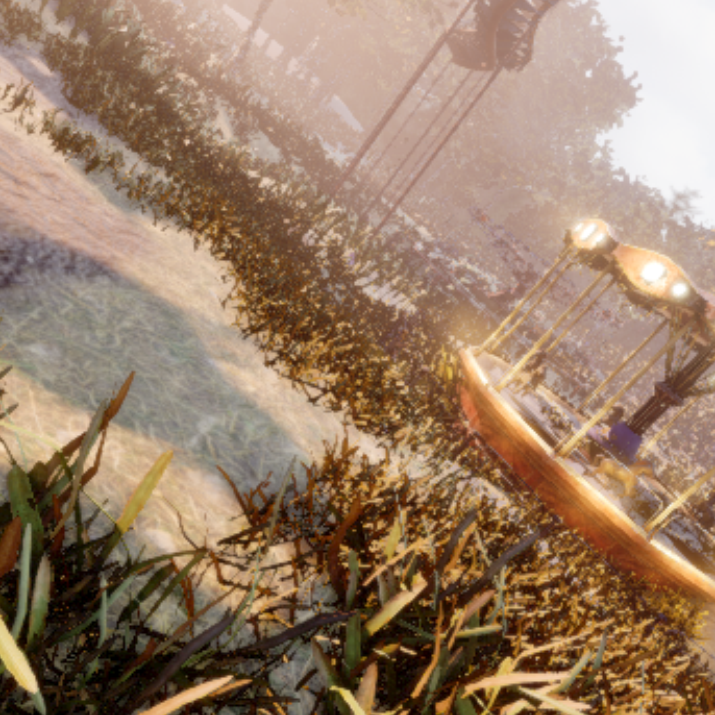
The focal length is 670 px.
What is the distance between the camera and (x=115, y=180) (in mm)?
8932

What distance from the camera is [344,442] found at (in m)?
5.69

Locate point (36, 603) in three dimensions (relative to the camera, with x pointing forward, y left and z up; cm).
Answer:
(234, 119, -91)

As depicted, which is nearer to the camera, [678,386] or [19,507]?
[19,507]

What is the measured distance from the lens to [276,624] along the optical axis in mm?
3909

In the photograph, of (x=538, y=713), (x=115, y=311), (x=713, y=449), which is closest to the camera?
(x=538, y=713)

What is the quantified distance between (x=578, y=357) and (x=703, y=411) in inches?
1014

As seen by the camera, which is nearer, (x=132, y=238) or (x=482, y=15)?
(x=132, y=238)

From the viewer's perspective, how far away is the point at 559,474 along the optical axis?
1223 cm

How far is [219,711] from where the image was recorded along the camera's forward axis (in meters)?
3.13

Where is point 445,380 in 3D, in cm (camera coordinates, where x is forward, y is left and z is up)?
(1549, -193, -55)

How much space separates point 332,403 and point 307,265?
1012cm

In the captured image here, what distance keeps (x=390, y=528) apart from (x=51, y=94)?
9076mm

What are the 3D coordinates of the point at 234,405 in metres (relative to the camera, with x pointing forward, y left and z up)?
(5.85, 1.12, -0.43)

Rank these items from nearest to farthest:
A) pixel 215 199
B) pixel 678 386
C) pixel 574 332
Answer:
pixel 215 199 < pixel 678 386 < pixel 574 332

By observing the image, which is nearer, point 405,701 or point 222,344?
point 405,701

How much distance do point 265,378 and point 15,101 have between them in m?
5.56

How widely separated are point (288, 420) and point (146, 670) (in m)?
3.58

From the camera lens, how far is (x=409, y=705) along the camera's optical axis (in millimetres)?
3529

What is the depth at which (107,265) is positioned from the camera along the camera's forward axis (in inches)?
255

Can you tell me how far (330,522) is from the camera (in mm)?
4950

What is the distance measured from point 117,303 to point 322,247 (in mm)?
12583

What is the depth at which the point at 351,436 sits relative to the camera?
709 centimetres
